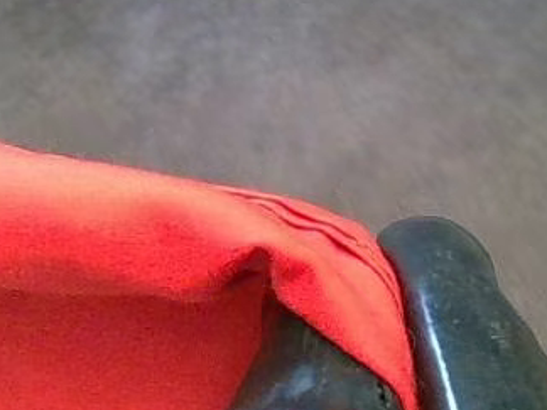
How much further from the lens than the spot at [529, 343] is the spot at [159, 5]?
36.0 cm
Is it the spot at [321, 34] or the spot at [262, 216] that's farther from the camera?
The spot at [321, 34]
Need depth of the spot at [373, 176] from the camera.
34.6 cm
how far away is the spot at [419, 129] from the camera in this shot
35.5 cm
